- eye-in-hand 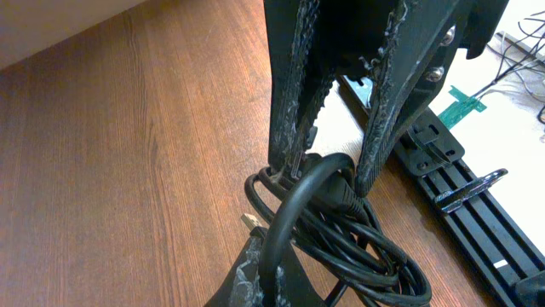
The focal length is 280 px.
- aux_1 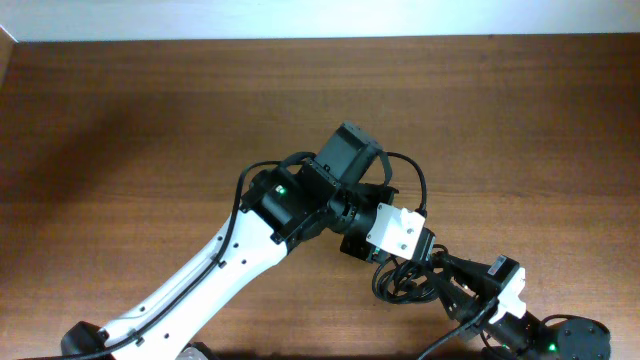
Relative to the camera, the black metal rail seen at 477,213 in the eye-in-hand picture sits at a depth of 12 inches.
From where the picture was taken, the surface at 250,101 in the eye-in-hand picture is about 18 inches away.
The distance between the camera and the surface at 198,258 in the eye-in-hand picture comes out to 15 inches.
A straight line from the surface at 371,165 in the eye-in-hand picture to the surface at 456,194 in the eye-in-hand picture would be 11 inches long.
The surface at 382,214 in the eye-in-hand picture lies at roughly 13 inches from the camera.
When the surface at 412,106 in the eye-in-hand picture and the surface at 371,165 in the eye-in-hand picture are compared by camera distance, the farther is the surface at 412,106 in the eye-in-hand picture.
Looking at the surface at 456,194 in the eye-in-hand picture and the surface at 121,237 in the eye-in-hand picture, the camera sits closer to the surface at 456,194 in the eye-in-hand picture.
